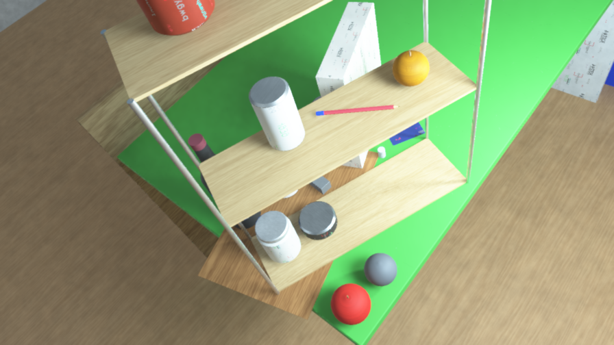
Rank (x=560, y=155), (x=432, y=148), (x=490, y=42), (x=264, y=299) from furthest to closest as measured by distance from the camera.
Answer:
(x=560, y=155) → (x=490, y=42) → (x=432, y=148) → (x=264, y=299)

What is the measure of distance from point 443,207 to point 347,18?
1.499 feet

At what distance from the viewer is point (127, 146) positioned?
1.356 meters

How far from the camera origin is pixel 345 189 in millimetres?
1111

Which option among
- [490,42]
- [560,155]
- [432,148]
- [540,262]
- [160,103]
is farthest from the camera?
[560,155]

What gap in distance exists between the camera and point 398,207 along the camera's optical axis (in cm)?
105.4

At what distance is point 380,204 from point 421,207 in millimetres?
91

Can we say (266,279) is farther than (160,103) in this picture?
No

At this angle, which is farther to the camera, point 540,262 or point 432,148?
point 540,262

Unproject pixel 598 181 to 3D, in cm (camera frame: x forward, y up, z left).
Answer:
(182.9, -3.6, -113.5)

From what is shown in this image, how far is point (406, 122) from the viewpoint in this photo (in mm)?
799

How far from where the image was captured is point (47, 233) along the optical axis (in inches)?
90.06

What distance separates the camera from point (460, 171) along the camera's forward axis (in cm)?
107.7

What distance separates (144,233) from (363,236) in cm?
143.4

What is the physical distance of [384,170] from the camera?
1116mm

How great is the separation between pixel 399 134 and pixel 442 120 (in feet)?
0.369

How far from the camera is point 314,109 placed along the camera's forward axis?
863mm

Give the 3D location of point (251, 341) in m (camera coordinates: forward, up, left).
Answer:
(1.774, -0.637, 0.208)

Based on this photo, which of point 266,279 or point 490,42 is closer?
point 266,279

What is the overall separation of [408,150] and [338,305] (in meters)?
0.429

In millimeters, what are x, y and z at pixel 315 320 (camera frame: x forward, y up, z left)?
(1767, -555, -32)

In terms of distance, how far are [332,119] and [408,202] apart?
326mm

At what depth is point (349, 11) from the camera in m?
1.000
